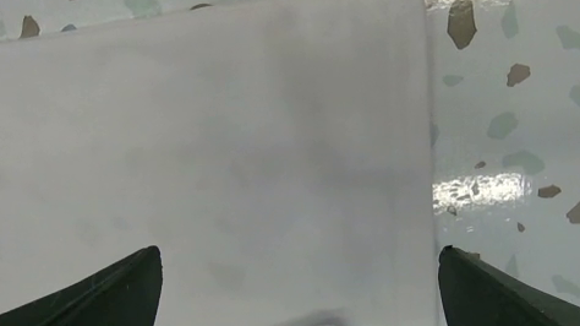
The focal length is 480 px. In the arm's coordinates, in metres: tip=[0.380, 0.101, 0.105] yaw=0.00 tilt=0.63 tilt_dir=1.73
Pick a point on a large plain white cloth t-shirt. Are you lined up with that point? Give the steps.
Large plain white cloth t-shirt: pixel (208, 146)
Spot straight below the gripper: (323, 191)
Gap right in the image: about -0.057 m
Gap up in the image: about 0.022 m
Image right, in the arm's axes = (cos(yaw), sin(yaw)) = (cos(0.00), sin(0.00)) = (1.000, 0.000)
Image up, in the arm's axes = (-sin(yaw), cos(yaw)) = (0.000, 1.000)
Move = gap right * image right + gap up * image up = -0.057 * (1.000, 0.000) + 0.022 * (0.000, 1.000) = (-0.057, 0.022) m
Goal = tip + move = (0.380, 0.101) + (-0.057, 0.022) = (0.323, 0.123) m
Distance to move = sqrt((-0.057)^2 + 0.022^2) = 0.061 m
Lined up (within 0.02 m)? 0.061 >= 0.02, so no
